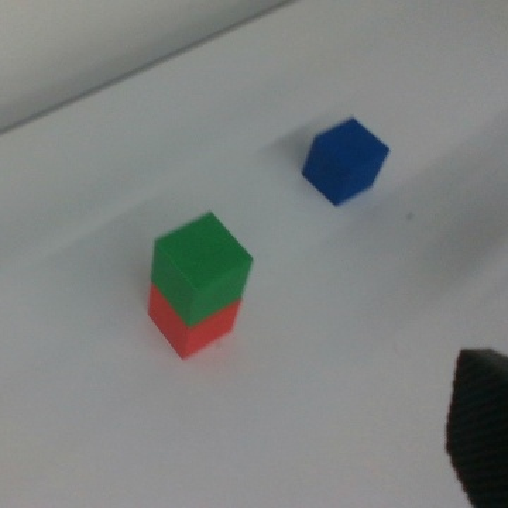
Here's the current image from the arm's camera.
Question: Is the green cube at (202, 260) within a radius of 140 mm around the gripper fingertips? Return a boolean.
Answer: false

